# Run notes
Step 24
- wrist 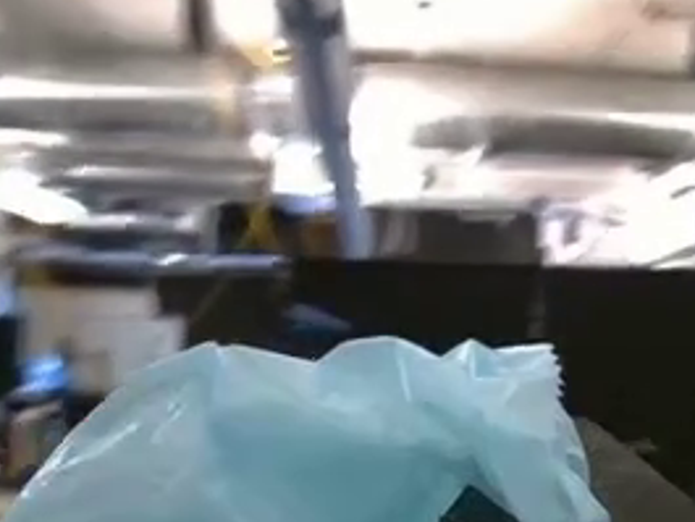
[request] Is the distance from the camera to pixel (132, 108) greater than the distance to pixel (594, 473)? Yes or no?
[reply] yes
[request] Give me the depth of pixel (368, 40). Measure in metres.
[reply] 4.10 metres
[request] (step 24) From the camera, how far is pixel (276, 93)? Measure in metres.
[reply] 4.22 metres
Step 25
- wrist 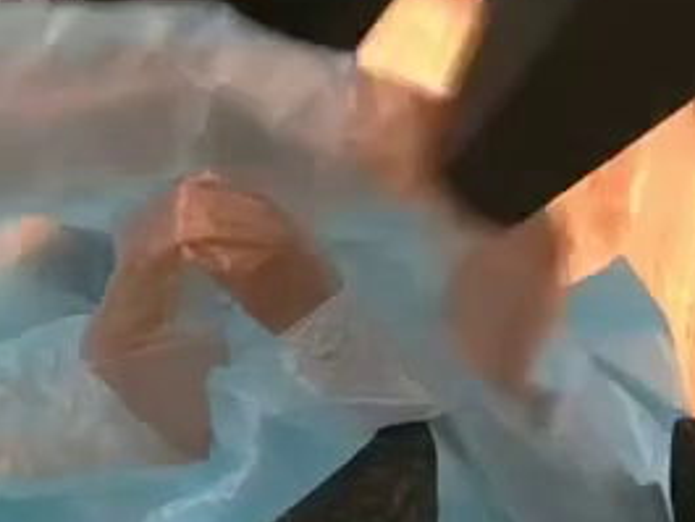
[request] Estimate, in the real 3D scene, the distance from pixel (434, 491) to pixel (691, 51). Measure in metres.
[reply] 0.05 metres
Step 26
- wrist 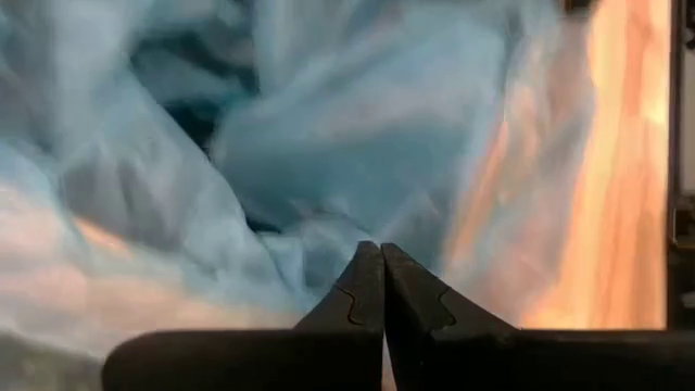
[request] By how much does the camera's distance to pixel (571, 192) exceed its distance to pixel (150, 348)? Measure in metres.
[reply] 0.36 metres
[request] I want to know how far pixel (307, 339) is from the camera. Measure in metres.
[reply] 0.03 metres
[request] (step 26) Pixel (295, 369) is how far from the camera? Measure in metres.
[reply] 0.04 metres
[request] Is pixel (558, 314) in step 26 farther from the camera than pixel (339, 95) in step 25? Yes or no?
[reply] yes
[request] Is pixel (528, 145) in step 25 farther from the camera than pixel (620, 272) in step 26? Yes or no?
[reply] no
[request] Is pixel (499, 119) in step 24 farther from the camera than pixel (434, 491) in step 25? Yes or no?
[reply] yes
